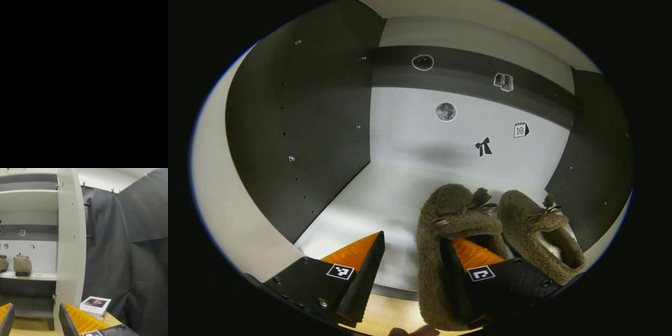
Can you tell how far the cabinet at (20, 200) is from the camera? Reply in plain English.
Close to 51.4 cm.
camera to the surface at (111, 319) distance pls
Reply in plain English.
59.4 cm from the camera.
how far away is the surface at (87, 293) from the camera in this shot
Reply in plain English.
Maybe 109.0 cm.
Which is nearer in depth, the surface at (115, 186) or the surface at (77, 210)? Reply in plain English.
The surface at (77, 210), it seems.
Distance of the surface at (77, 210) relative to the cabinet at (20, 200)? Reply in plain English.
About 46.4 cm apart.
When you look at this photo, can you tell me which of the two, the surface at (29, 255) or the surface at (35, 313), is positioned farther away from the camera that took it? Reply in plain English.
The surface at (29, 255) lies farther out.
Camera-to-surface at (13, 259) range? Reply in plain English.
Estimated at 38.1 cm.
